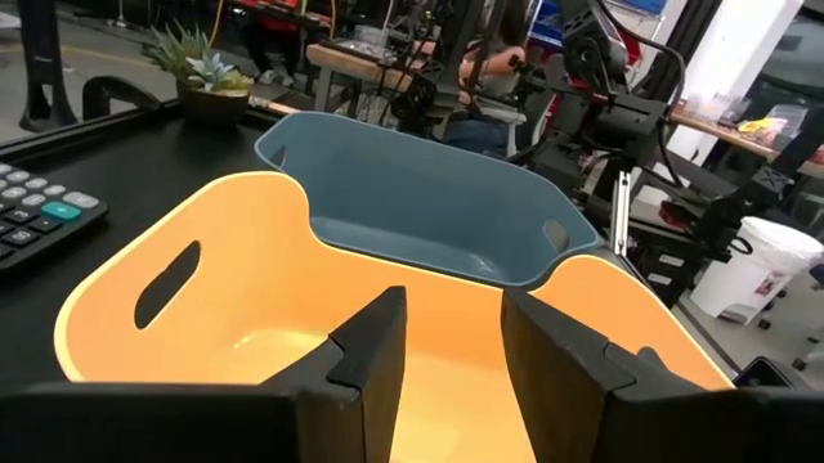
Relative to the yellow bin at (276, 287), is steering to the right a move toward or away from it? -> away from
Is it false that the yellow bin at (276, 287) sits left of the photo's centre? -> no
